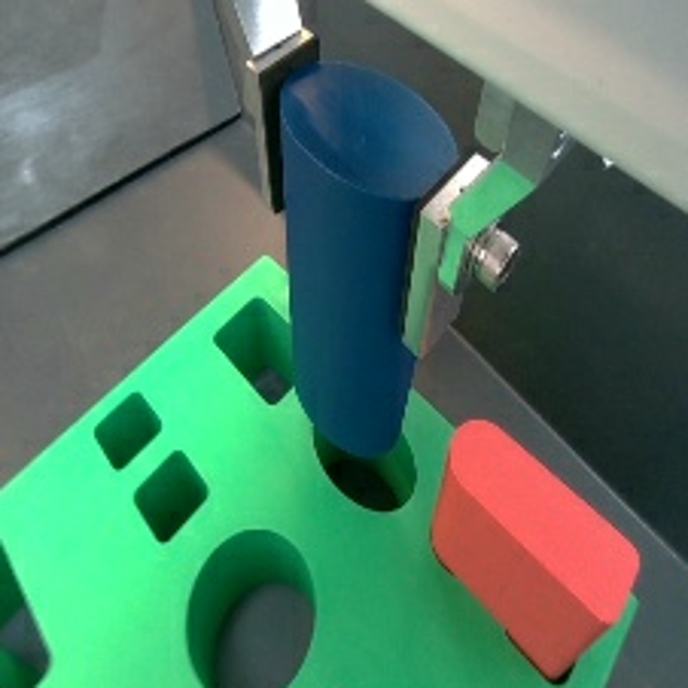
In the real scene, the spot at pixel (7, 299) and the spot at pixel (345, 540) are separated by 303 mm, point to point.
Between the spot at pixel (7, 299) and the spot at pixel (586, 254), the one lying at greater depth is the spot at pixel (7, 299).
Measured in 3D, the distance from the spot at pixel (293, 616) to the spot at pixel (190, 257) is 221 mm.
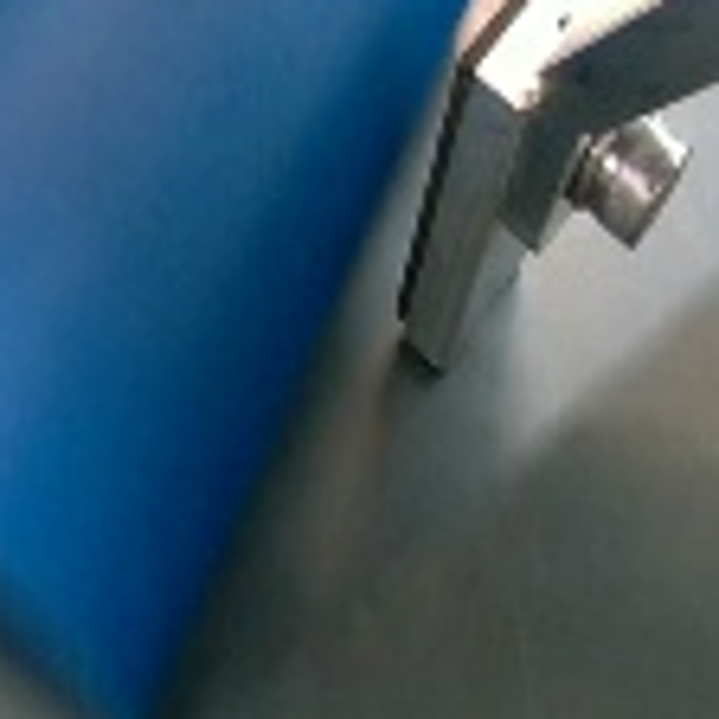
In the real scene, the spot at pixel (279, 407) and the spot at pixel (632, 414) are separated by 40 mm, point to point.
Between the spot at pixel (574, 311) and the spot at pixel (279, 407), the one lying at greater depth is the spot at pixel (574, 311).
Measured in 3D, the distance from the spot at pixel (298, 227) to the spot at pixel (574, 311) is 48 mm.
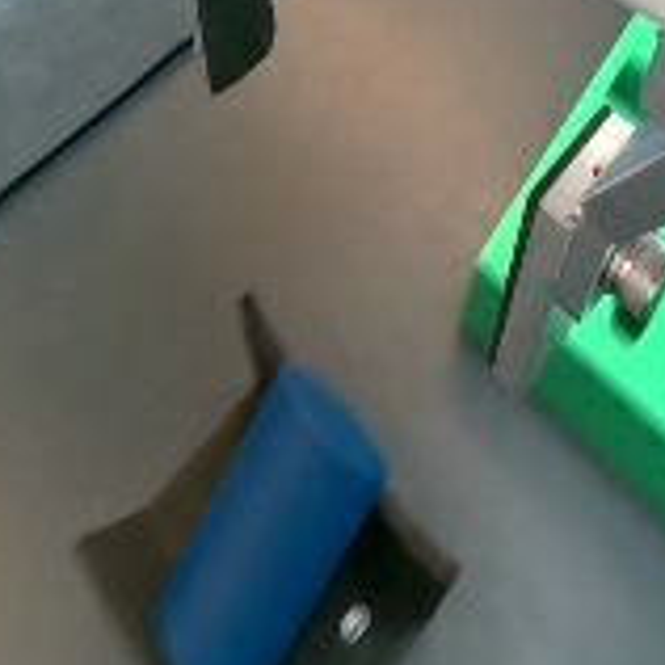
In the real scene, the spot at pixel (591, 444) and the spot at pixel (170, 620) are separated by 208 mm, point to point.
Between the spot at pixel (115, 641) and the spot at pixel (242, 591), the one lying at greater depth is the spot at pixel (115, 641).
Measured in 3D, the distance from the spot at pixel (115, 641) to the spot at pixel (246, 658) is 83 mm.
